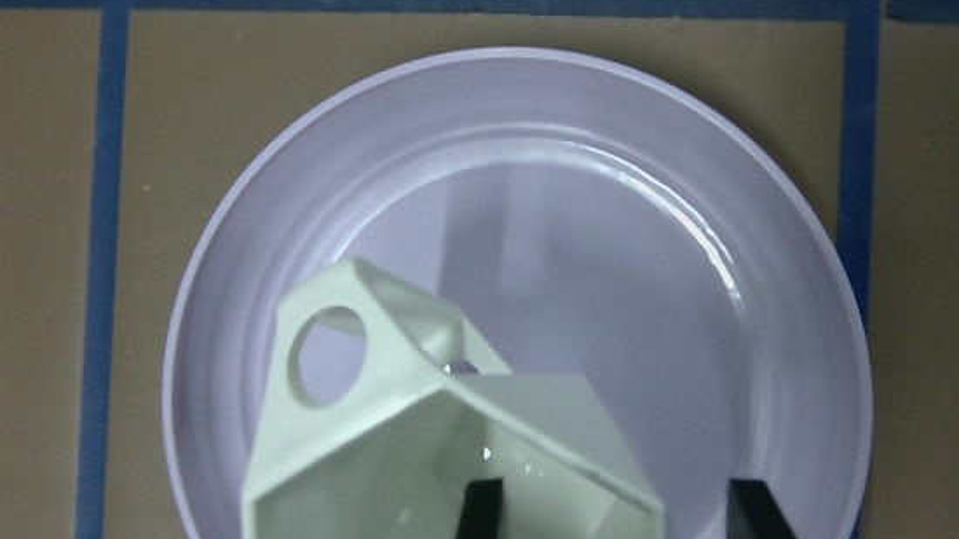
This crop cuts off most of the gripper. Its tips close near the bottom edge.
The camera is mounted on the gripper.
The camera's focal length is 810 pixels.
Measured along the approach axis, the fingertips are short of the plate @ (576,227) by 9 cm.
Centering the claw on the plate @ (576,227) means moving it 1 cm left and 5 cm up.
